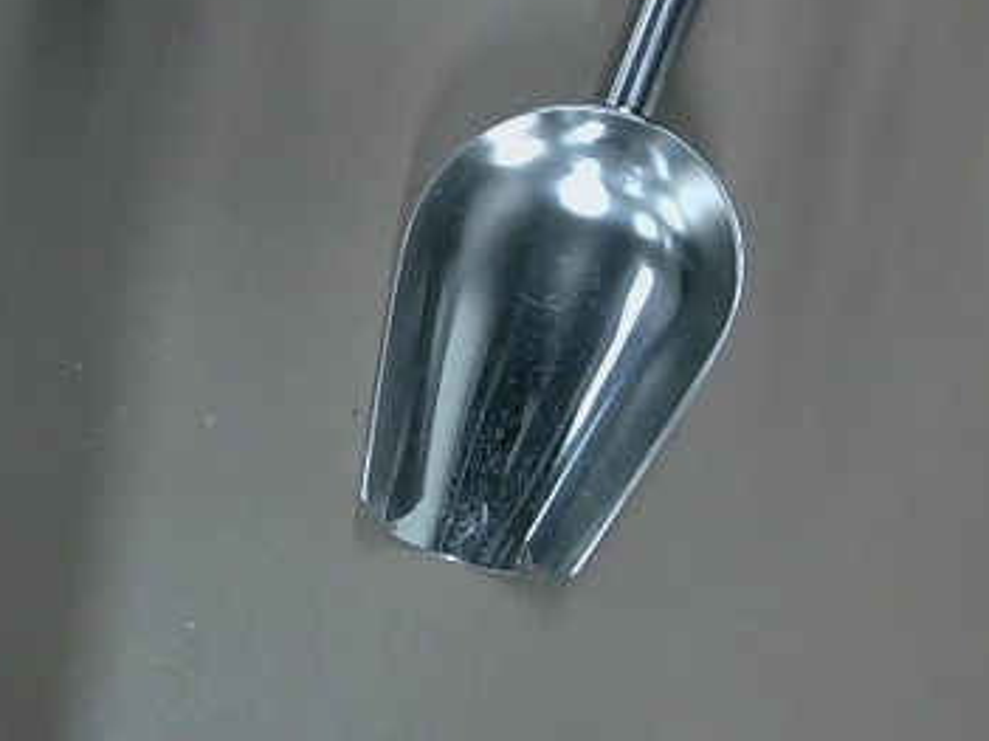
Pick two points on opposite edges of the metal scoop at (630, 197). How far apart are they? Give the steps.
Actual size ≈ 7.9 cm
Edge pixels: (509, 121), (743, 268)
Apparent size = √((743 - 509)² + (268 - 121)²) = 276 px
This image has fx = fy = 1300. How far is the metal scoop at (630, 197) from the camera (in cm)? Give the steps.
Depth = focal length · actual size / apparent size = 1300 · 7.9 / 276 = 37.2 cm
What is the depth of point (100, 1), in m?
0.402
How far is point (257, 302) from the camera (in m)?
0.406
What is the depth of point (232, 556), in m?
0.406
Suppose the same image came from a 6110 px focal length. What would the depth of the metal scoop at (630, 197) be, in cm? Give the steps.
Depth = focal length · actual size / apparent size = 6110 · 7.9 / 276 = 174.9 cm
